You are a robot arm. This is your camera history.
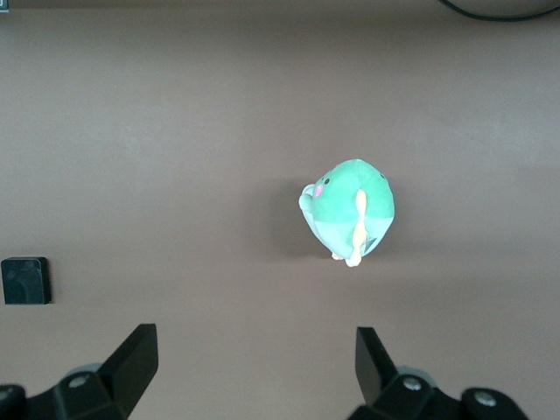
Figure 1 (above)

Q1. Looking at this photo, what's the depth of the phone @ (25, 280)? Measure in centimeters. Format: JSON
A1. {"value_cm": 59.3}

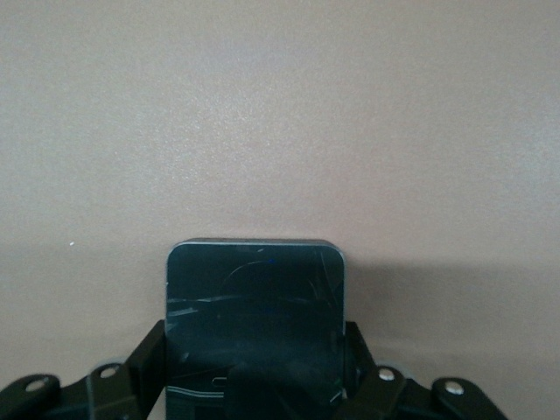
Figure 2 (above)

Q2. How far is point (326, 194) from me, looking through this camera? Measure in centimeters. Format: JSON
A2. {"value_cm": 15.2}

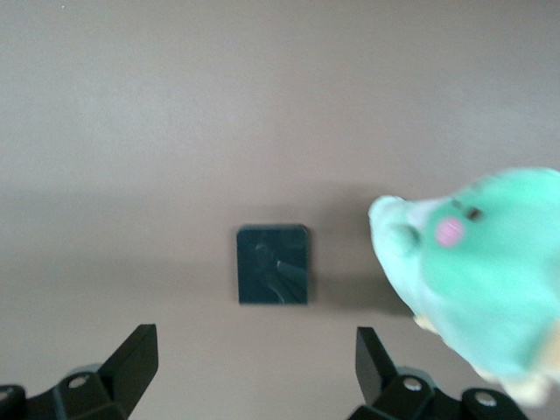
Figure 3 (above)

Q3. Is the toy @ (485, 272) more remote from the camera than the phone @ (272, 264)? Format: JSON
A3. {"value": false}

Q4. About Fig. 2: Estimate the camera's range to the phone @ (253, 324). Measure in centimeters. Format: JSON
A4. {"value_cm": 13.6}

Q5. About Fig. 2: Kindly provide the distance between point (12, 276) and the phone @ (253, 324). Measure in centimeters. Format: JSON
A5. {"value_cm": 12.0}

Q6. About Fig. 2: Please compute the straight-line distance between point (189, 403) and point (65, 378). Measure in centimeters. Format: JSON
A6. {"value_cm": 6.8}

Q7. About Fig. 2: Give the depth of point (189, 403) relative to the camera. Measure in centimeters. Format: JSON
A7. {"value_cm": 13.6}

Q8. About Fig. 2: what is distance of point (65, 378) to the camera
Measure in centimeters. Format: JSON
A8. {"value_cm": 15.7}

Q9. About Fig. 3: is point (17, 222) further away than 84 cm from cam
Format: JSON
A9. {"value": false}

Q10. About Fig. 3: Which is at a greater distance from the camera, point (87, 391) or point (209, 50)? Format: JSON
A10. {"value": "point (209, 50)"}

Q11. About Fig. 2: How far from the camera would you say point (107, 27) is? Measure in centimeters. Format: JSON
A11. {"value_cm": 15.8}

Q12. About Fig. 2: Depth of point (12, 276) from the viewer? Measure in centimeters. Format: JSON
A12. {"value_cm": 15.9}

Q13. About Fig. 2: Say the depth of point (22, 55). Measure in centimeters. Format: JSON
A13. {"value_cm": 16.0}

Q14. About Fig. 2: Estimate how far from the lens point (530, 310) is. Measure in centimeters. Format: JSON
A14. {"value_cm": 14.7}

